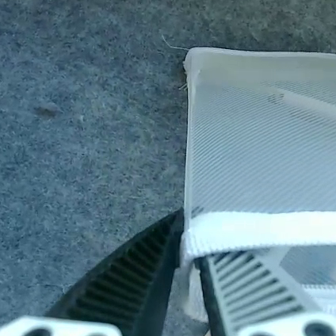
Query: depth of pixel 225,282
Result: 9.5 cm from the camera.
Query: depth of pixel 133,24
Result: 29.6 cm from the camera.
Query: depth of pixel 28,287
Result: 28.3 cm from the camera.
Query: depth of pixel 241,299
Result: 8.7 cm from the camera.
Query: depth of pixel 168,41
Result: 29.3 cm from the camera.
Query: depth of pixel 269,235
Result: 10.4 cm from the camera.
